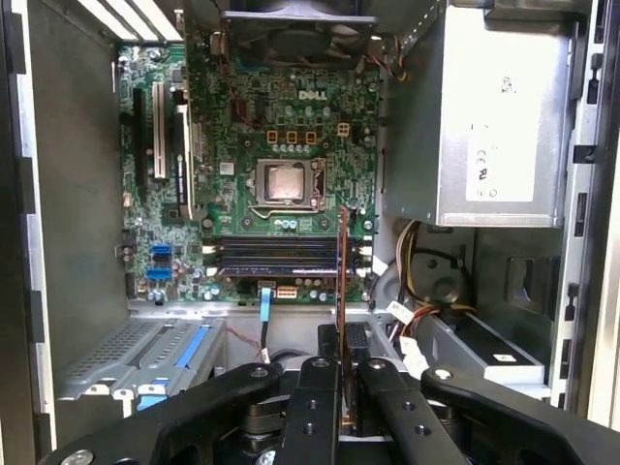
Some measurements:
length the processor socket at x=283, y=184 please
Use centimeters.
7
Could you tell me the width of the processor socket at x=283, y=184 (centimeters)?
5
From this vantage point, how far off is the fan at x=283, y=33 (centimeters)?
25
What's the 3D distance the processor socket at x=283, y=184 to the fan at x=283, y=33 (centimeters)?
15
